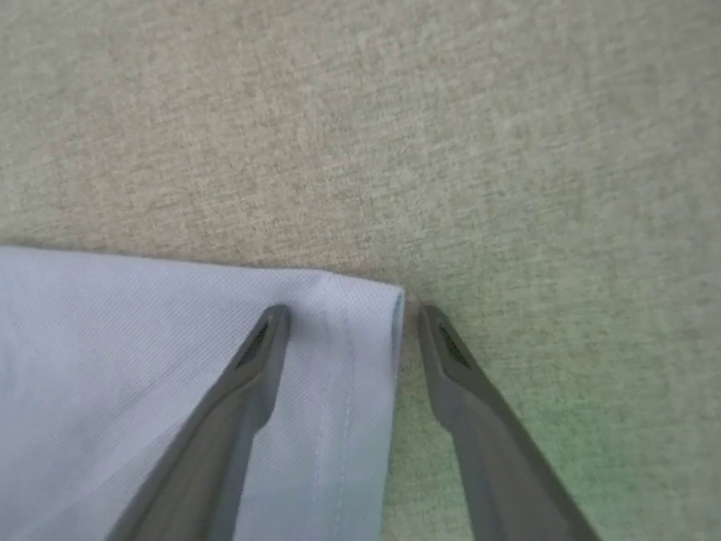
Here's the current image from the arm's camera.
Range to the spot at (517, 200)? (Unit: inches) A rough figure will do. Format: JSON
Answer: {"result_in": 4}
Next, the distance between the spot at (353, 111) and the spot at (145, 19). (Unit: inches) A rough figure will do. Format: JSON
Answer: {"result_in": 3}
need distance the spot at (97, 103) to the spot at (601, 249)
(Unit: inches) A rough figure will do. Format: JSON
Answer: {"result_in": 6}
Tell me how far into the scene the spot at (145, 19) sits, measured from the camera. (Unit: inches) A rough figure will do. Format: JSON
Answer: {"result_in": 4}
Need depth of the spot at (199, 86) from the camera. (Unit: inches) A rough figure will do. Format: JSON
Answer: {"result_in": 4}
Camera distance of the spot at (601, 249)? (Unit: inches) A rough figure will do. Format: JSON
Answer: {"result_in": 4}
How far away does the spot at (32, 38) sit from the point where this was shot? (Unit: inches) A rough figure will do. Format: JSON
Answer: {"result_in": 5}
